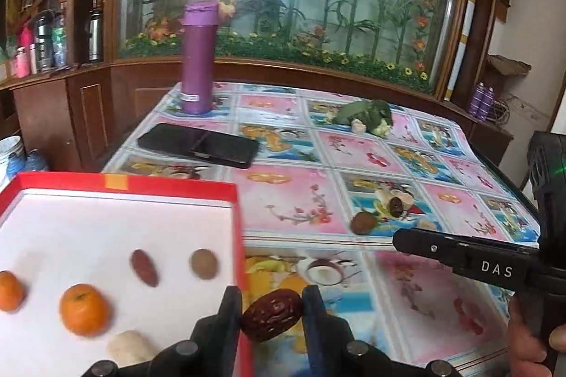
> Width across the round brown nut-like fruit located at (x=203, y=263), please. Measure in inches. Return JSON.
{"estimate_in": 0.9}
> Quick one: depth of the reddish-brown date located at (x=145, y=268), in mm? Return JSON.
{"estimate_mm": 194}
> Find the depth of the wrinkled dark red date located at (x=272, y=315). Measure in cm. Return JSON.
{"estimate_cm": 11.0}
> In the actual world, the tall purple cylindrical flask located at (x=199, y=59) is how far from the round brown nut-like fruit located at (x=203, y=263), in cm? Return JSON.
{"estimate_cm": 40.4}
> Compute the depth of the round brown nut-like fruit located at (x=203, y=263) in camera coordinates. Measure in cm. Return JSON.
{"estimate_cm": 20.7}
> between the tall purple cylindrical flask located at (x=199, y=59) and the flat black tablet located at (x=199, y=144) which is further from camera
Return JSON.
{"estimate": "tall purple cylindrical flask"}
